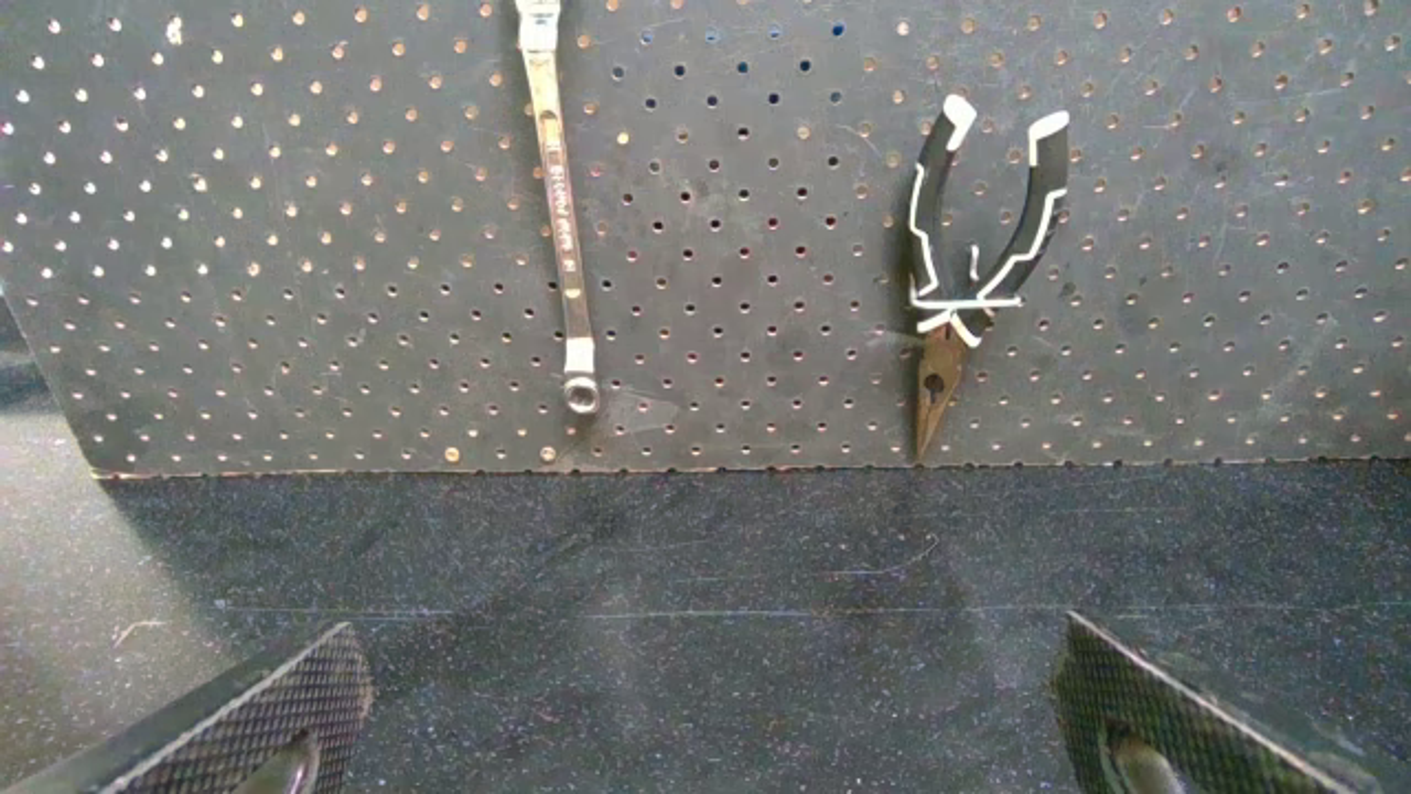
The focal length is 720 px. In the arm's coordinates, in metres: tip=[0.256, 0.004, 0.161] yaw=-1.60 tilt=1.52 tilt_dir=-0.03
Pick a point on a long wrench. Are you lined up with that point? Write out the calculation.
Long wrench: pixel (561, 186)
Where the gripper would land, going straight down: below the image
Offset right in the image ≈ -0.069 m
Offset up in the image ≈ 0.237 m
Image right, in the arm's axes = (cos(yaw), sin(yaw)) = (cos(-1.60), sin(-1.60)) = (-0.029, -1.000)
Image up, in the arm's axes = (-sin(yaw), cos(yaw)) = (1.000, -0.029)
Move = offset right × image right + offset up × image up = -0.069 × (-0.029, -1.000) + 0.237 × (1.000, -0.029) = (0.239, 0.062) m
Target = tip + move = (0.256, 0.004) + (0.239, 0.062) = (0.495, 0.066) m
Distance to move = √(0.239² + 0.062²) = 0.247 m
Lined up (within 0.02 m)? 0.247 ≥ 0.02, so no
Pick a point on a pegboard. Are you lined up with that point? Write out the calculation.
Pegboard: pixel (281, 290)
Where the gripper would land, going straight down: below the image
Offset right in the image ≈ -0.213 m
Offset up in the image ≈ 0.245 m
Image right, in the arm's axes = (cos(yaw), sin(yaw)) = (cos(-1.60), sin(-1.60)) = (-0.029, -1.000)
Image up, in the arm's axes = (-sin(yaw), cos(yaw)) = (1.000, -0.029)
Move = offset right × image right + offset up × image up = -0.213 × (-0.029, -1.000) + 0.245 × (1.000, -0.029) = (0.251, 0.206) m
Target = tip + move = (0.256, 0.004) + (0.251, 0.206) = (0.507, 0.210) m
Distance to move = √(0.251² + 0.206²) = 0.325 m
Lined up (within 0.02 m)? 0.325 ≥ 0.02, so no
